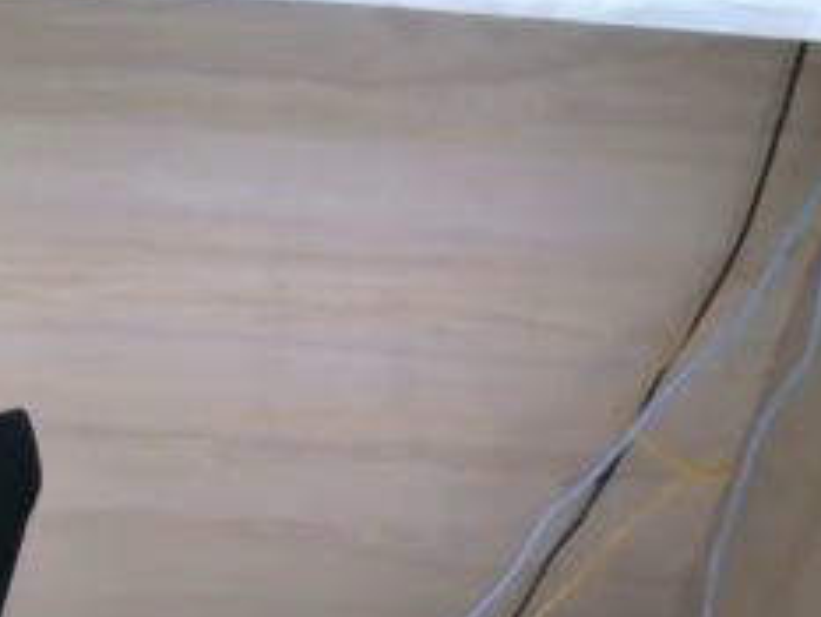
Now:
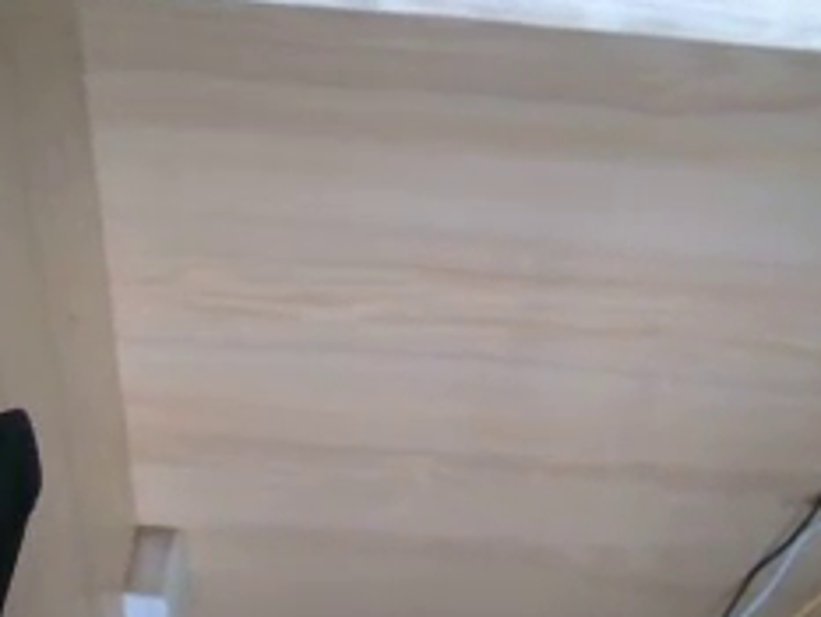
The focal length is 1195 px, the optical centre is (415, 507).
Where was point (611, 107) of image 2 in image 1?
[310, 81]
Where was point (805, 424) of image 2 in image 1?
[571, 402]
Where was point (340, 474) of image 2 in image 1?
[119, 452]
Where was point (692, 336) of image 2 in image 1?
[439, 312]
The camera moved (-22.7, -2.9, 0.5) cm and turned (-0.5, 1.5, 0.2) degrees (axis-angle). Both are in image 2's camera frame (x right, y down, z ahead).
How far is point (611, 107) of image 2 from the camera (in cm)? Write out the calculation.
Same point in image 1: (310, 81)
Lens distortion: small
With the camera's turn undone = (310, 81) rotated by (0.5, -1.5, -0.2) degrees = (276, 68)
Disparity in x = 276 - 611 = -335 px
Pixels from centre = 276 - 415 = -139 px
Depth = (focal length * move right - pixels from centre * move ahead) / disparity = (1195 * (-22.7) - (-139) * 0.5) / (-335) = (-27126.5 - (-69.5)) / (-335) = -27057 / (-335) = 80.8 cm
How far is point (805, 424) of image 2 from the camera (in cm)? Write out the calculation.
Same point in image 1: (571, 402)
Lens distortion: small
With the camera's turn undone = (571, 402) rotated by (0.5, -1.5, -0.2) degrees = (539, 391)
Disparity in x = 539 - 805 = -266 px
Pixels from centre = 539 - 415 = 124 px
Depth = (focal length * move right - pixels from centre * move ahead) / disparity = (1195 * (-22.7) - 124 * 0.5) / (-266) = (-27126.5 - 62) / (-266) = -27188.5 / (-266) = 102.2 cm
